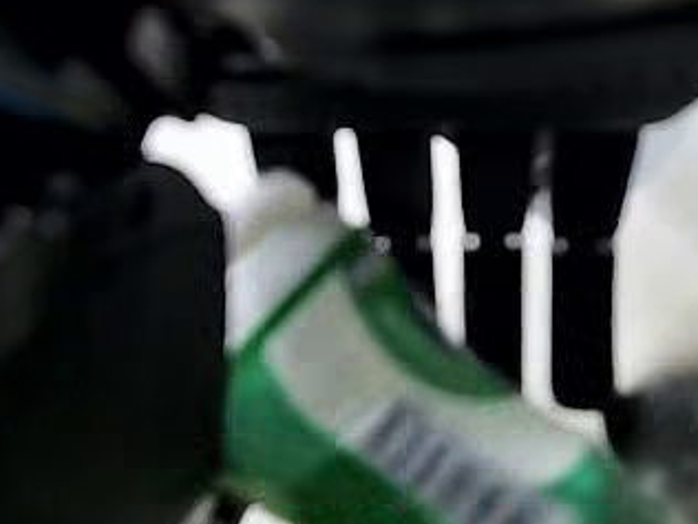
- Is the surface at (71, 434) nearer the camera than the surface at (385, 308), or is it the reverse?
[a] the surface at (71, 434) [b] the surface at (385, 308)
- a
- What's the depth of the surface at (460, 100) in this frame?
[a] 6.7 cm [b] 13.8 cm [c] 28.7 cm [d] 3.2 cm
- a
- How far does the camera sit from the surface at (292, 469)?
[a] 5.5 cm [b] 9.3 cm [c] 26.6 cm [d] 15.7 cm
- b
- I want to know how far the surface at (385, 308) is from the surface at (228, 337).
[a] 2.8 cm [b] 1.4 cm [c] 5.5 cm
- a
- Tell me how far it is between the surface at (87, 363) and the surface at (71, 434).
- 0.7 cm.
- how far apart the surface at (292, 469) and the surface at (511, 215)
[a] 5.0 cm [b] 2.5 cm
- a
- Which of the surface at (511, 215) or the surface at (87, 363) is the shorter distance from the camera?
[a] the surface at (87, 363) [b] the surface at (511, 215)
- a
